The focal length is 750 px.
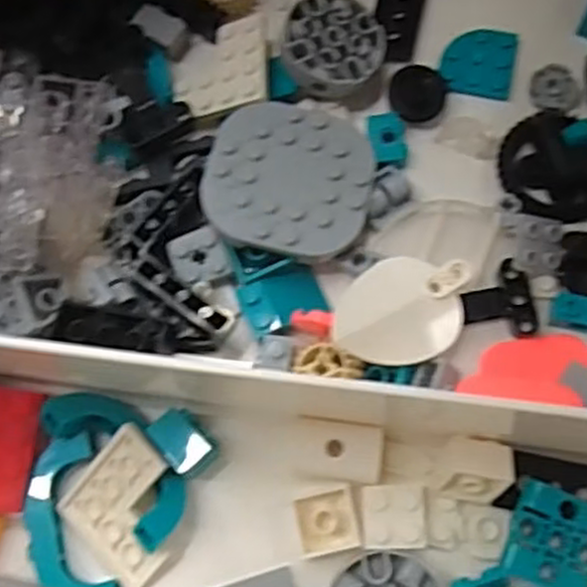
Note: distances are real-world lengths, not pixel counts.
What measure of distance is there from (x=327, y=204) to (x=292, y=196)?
0.034 feet

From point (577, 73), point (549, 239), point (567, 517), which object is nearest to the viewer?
point (567, 517)

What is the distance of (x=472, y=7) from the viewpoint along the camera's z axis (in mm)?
247

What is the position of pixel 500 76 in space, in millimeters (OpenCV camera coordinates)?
(66, -69, 235)

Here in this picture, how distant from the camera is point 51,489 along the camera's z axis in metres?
0.203

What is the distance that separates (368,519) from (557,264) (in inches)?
3.51

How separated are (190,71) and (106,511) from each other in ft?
0.452

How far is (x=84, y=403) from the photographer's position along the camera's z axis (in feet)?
0.674

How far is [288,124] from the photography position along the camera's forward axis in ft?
0.729

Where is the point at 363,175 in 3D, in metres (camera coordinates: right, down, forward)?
(0.020, -0.035, 0.218)

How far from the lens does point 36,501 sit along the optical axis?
202mm

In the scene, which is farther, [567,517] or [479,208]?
[479,208]

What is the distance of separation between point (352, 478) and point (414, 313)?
47mm

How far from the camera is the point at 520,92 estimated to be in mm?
235

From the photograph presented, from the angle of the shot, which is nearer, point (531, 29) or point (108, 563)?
point (108, 563)

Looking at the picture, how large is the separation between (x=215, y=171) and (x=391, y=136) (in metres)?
0.056

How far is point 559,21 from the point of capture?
0.241 metres

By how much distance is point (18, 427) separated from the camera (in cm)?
20.0

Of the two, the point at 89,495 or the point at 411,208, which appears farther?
the point at 411,208

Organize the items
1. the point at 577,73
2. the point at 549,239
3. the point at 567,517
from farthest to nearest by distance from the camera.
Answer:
the point at 577,73, the point at 549,239, the point at 567,517

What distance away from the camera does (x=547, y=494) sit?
0.189m

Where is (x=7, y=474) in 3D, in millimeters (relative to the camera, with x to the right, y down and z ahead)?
(-75, 47, 199)

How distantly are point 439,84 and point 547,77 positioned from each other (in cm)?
3.4
